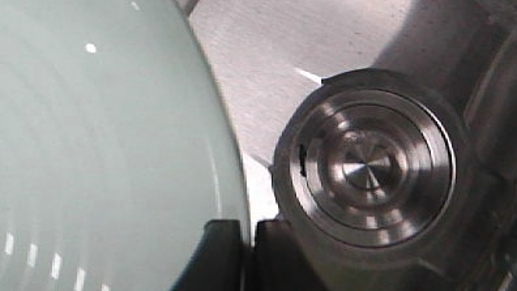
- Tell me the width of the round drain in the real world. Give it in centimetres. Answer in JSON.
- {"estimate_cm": 11.6}
